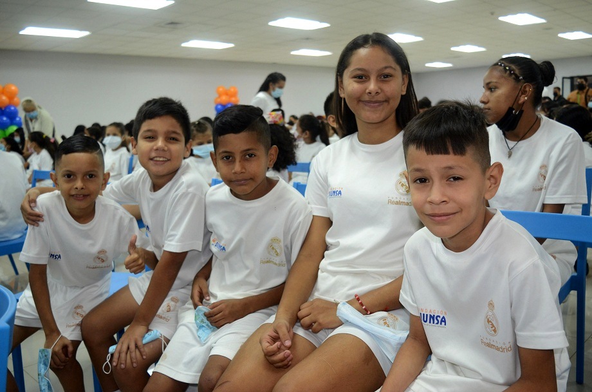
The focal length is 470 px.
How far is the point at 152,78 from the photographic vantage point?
12.1m

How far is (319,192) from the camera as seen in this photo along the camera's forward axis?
60.2 inches

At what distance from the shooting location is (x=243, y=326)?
1392mm

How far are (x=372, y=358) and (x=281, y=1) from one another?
678 cm

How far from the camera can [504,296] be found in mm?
948

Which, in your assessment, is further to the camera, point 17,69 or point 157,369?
point 17,69

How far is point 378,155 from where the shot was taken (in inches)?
56.7

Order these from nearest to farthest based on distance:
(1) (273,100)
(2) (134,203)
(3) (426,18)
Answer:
1. (2) (134,203)
2. (1) (273,100)
3. (3) (426,18)

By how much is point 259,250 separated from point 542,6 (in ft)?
27.1

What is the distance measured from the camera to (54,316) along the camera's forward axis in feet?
5.58

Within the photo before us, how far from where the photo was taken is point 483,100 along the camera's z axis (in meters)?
1.99

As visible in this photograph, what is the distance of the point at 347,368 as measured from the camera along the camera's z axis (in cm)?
111

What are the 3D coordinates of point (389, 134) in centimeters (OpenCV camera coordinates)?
(29, -19, 146)

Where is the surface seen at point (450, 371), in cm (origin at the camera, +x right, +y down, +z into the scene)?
(34, 39, 104)

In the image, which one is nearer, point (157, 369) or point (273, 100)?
point (157, 369)

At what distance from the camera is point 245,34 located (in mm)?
9516

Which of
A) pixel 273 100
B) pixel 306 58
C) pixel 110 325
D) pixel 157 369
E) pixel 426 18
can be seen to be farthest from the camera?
pixel 306 58

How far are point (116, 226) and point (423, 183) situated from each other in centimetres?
124

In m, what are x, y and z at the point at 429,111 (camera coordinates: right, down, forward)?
(0.30, -0.19, 1.07)

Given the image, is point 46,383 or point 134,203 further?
point 134,203

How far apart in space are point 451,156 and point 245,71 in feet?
44.5

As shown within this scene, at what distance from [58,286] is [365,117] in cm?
131

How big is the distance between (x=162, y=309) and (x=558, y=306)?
1179mm
